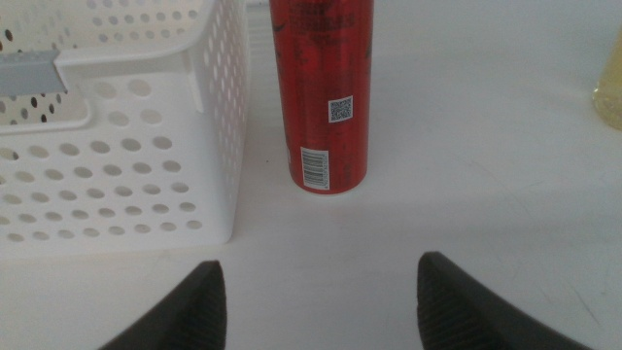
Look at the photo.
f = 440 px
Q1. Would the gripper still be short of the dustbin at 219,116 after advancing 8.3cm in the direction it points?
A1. yes

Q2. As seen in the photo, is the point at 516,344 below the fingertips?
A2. yes

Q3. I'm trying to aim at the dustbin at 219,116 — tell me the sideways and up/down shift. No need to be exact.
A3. left: 5cm, up: 2cm

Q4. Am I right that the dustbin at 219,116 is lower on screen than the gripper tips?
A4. no

